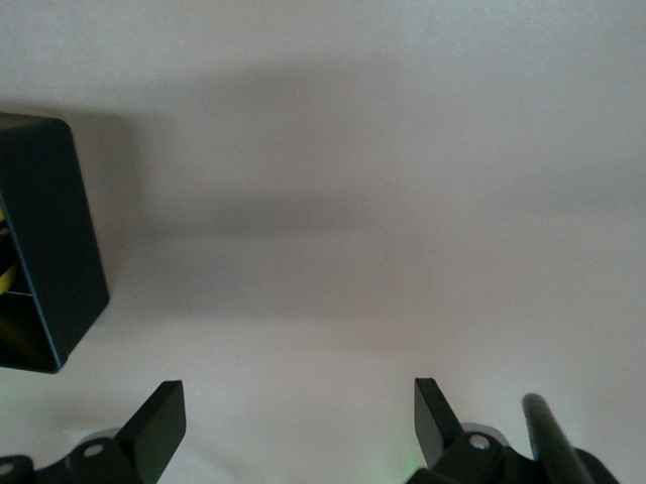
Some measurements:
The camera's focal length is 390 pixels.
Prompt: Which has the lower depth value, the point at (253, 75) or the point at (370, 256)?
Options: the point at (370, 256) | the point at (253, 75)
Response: the point at (253, 75)

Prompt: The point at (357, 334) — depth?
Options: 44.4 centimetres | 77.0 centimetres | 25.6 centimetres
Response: 44.4 centimetres

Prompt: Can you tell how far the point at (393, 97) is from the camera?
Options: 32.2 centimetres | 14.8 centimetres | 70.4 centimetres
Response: 32.2 centimetres

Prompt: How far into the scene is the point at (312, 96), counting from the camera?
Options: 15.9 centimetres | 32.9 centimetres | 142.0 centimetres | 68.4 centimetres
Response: 32.9 centimetres

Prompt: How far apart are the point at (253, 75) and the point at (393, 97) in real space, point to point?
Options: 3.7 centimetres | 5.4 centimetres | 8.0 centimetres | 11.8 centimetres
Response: 11.8 centimetres

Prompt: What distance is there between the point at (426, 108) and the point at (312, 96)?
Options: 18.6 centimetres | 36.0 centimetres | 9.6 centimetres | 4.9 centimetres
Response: 9.6 centimetres

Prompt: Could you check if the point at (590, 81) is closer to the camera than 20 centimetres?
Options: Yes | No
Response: No

